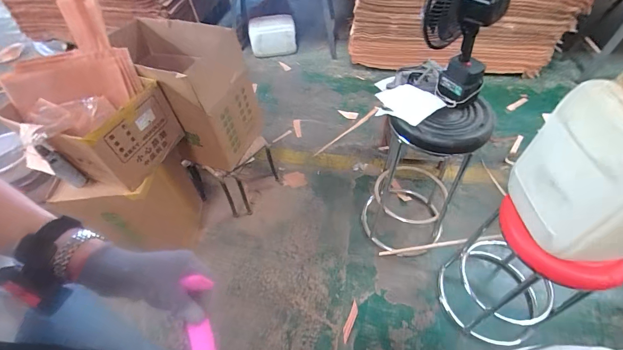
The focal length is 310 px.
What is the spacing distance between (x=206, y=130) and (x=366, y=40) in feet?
5.075

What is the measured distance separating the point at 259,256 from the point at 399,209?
77.5cm

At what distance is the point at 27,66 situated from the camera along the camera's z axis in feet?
3.466

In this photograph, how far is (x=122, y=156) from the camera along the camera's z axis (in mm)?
985

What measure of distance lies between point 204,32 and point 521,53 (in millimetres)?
2046

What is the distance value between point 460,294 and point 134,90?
1.520 m

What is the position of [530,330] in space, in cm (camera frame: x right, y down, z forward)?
(85.6, 60.6, 119.5)

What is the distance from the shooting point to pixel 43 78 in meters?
1.039

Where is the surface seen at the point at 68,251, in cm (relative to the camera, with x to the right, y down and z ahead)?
(-26.2, 8.3, 33.0)

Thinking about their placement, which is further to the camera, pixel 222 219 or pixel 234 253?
pixel 222 219

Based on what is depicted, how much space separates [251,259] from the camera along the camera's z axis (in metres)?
1.462

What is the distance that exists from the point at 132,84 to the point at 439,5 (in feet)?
3.248

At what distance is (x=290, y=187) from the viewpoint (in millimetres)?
1747

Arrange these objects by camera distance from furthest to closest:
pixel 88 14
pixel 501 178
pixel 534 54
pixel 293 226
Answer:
pixel 534 54
pixel 501 178
pixel 293 226
pixel 88 14

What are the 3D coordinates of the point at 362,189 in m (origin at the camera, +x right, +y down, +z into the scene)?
(0.287, 0.080, 1.733)

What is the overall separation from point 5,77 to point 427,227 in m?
1.751

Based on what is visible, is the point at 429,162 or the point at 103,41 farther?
the point at 429,162

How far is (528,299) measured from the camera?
121.9cm

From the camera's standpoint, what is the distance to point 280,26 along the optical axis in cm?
260.5

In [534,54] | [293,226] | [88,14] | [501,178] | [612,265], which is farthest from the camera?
[534,54]

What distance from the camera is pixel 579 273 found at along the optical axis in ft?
2.476

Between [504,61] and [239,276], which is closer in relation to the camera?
[239,276]

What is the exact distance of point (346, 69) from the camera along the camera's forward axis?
2.428 m
